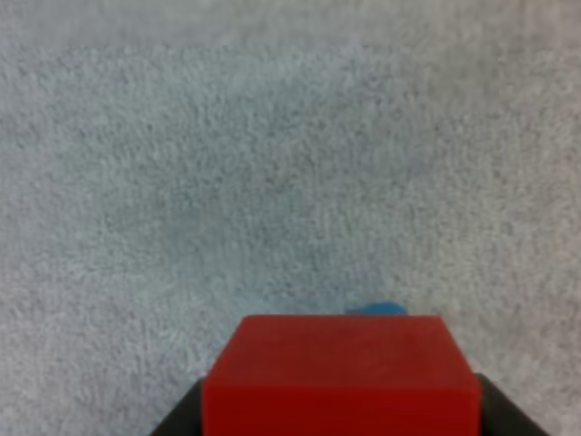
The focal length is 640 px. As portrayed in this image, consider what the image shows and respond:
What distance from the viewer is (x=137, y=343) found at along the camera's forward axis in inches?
7.34

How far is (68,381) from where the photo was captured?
0.186 m

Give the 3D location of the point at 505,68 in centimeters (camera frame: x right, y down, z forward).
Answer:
(6.4, -4.4, 19.2)

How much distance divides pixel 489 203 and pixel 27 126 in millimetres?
139

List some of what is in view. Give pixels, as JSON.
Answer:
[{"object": "red cube", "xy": [340, 382]}]

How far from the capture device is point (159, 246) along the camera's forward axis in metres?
0.190

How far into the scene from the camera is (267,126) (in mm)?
193

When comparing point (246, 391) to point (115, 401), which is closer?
point (246, 391)

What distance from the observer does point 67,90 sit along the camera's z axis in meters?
0.197

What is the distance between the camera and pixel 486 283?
18.4 cm

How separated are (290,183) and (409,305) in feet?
0.164

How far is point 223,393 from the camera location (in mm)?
86

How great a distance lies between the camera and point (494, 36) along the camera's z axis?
19.3 cm

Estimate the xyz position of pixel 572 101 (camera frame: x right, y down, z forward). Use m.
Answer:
(0.083, -0.034, 0.190)

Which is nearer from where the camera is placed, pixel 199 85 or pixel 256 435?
pixel 256 435

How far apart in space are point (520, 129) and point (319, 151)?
59mm

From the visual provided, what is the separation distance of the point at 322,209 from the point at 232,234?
27mm
